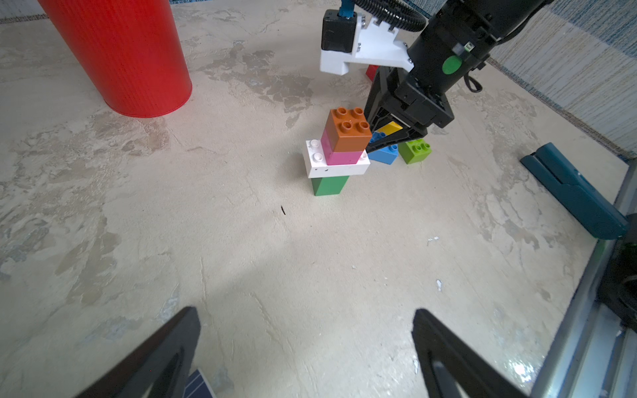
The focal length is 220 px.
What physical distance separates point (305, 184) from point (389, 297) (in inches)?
5.74

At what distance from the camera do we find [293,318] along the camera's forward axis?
0.663 feet

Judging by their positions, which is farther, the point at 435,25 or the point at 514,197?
the point at 514,197

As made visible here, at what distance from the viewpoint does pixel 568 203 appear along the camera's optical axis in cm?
33.1

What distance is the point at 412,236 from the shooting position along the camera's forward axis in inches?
10.45

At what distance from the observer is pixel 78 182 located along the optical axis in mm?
228

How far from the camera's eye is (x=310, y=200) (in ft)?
0.860

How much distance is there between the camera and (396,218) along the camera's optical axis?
0.273 meters

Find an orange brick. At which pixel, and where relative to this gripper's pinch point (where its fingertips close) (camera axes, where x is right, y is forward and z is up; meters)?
(347, 133), offset (0.033, 0.099, 0.099)

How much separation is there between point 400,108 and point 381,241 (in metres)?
0.137

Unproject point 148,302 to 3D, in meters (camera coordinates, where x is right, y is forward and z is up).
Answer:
(-0.137, 0.189, -0.087)

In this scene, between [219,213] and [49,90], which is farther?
[49,90]

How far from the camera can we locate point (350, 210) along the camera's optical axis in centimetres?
26.6

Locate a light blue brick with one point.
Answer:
[384,155]

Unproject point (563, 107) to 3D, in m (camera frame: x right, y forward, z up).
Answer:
(0.579, 0.508, 0.184)

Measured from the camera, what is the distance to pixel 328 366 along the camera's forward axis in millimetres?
189

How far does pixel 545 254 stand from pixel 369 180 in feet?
0.809

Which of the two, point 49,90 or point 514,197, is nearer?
point 49,90

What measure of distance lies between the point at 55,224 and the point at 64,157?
76 millimetres
